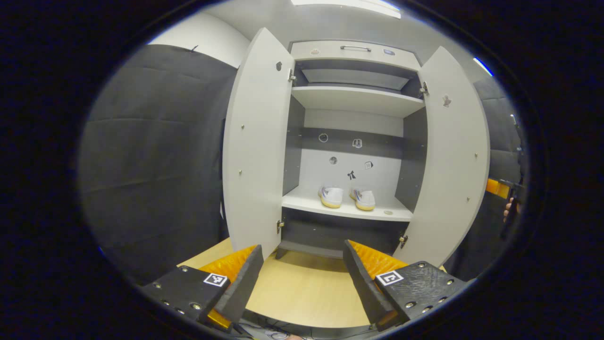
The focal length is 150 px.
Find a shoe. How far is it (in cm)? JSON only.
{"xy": [330, 194], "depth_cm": 55.1}
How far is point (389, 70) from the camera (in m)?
0.400
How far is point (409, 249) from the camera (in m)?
0.379
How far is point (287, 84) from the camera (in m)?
0.437
